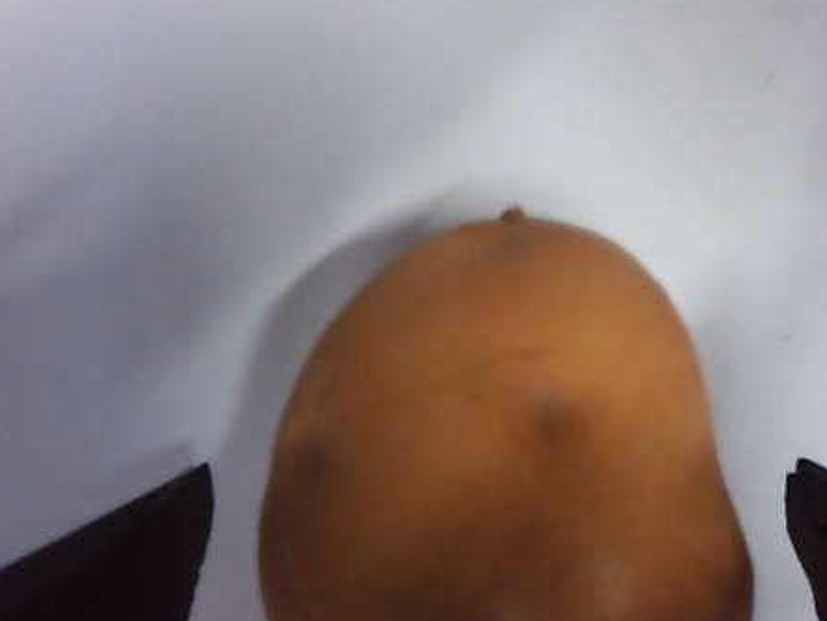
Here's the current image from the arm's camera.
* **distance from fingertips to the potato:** 33 mm
